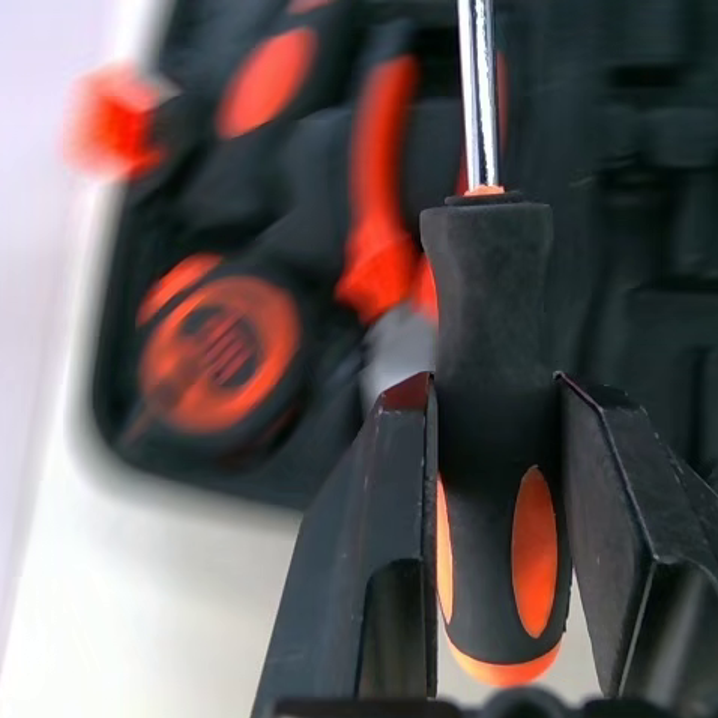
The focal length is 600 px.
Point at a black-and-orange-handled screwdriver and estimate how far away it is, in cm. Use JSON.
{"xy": [502, 540], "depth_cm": 9.1}
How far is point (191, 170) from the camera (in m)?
0.194
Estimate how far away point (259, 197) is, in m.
0.185
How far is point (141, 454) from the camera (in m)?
0.182
